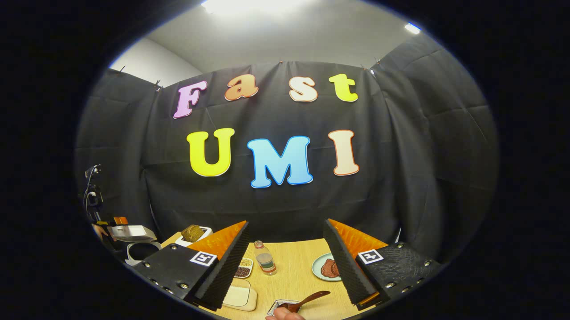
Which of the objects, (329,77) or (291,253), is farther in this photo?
(329,77)

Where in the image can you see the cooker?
(141, 251)

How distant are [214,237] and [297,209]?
0.726m

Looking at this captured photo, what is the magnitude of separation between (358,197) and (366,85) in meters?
0.931

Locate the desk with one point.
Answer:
[294,275]

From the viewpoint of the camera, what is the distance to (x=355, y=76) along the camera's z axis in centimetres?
81.7

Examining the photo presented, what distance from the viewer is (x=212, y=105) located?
2.481ft

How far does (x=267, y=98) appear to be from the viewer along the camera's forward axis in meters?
0.789

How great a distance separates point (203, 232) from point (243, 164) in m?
0.463

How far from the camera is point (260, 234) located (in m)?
0.763

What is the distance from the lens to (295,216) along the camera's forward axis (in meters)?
0.772

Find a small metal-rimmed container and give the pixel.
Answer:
(276, 305)

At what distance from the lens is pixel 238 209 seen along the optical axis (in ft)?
2.493

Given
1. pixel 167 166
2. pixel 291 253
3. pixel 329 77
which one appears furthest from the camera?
pixel 329 77

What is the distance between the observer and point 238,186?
2.511 ft

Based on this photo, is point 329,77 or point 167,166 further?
point 329,77

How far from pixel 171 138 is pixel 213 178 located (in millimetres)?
422

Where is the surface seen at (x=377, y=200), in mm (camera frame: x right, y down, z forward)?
(610, 278, 782)

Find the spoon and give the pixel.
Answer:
[311, 296]

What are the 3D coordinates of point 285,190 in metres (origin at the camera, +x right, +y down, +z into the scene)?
(-0.001, 0.167, 0.775)

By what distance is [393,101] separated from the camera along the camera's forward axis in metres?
0.717
